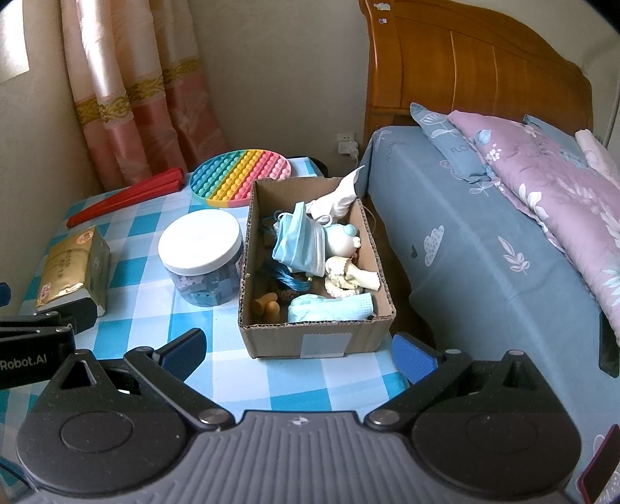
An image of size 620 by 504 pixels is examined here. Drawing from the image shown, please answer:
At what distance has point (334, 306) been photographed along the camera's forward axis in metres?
0.267

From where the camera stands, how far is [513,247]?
0.533 metres

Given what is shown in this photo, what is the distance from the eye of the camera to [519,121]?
0.972 m

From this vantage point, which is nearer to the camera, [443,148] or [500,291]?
[500,291]

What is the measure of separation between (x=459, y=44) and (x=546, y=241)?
2.875 ft

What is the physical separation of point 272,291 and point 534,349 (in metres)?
0.468

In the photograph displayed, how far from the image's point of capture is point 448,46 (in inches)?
31.02

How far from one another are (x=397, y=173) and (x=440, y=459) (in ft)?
3.065

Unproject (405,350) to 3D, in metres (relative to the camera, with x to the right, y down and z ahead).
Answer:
(0.048, 0.039, 0.124)

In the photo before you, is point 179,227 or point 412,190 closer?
point 179,227

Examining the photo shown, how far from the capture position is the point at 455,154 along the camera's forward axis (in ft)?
2.514

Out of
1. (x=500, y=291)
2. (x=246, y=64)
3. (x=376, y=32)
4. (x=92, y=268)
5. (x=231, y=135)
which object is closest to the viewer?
(x=92, y=268)

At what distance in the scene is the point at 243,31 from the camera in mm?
793

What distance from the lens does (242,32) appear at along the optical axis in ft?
2.612

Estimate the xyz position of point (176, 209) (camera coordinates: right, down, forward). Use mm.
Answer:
(-217, -96, 457)

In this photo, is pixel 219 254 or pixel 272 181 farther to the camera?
pixel 272 181

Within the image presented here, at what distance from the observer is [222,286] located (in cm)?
30.8

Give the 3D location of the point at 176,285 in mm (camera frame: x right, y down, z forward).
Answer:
(-143, 22, 308)

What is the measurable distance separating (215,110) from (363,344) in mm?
1115

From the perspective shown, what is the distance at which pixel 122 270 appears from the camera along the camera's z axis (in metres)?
0.363

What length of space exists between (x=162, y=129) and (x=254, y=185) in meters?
0.448

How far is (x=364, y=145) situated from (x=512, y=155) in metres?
0.643

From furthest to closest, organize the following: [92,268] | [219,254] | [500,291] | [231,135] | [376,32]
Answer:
[231,135], [376,32], [500,291], [92,268], [219,254]
